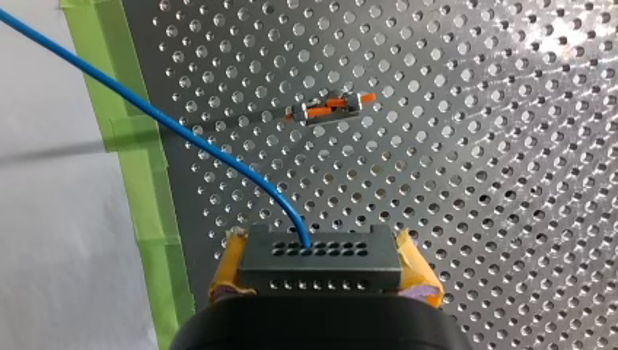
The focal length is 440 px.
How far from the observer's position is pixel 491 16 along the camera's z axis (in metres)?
0.328

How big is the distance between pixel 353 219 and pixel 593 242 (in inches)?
7.64

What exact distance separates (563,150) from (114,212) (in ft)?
1.243

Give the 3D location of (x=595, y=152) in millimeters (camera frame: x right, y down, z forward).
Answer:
(220, -27, 341)

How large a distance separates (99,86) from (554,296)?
0.419 metres

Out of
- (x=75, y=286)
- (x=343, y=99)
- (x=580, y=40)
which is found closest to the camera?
(x=343, y=99)

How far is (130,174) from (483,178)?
297 mm

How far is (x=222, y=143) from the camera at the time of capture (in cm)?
36.8

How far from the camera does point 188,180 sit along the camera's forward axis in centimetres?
37.8

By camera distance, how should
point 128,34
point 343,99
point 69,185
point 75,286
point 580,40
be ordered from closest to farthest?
point 343,99 < point 580,40 < point 128,34 < point 69,185 < point 75,286

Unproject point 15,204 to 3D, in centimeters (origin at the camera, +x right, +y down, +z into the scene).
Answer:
(-27.2, 1.6, 40.5)

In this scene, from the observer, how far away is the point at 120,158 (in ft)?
1.246

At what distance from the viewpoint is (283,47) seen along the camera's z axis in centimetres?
34.6

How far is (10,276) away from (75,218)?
101 mm

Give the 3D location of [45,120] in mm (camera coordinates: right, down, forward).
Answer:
(-229, -58, 380)

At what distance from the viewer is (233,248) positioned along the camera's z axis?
0.405 ft

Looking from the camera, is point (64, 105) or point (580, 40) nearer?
point (580, 40)

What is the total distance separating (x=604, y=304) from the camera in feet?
1.200

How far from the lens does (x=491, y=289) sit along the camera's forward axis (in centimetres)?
37.2

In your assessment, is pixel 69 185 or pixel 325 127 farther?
pixel 69 185

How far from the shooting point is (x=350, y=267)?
0.109m

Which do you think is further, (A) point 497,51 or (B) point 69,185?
(B) point 69,185

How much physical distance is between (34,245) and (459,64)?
0.410m
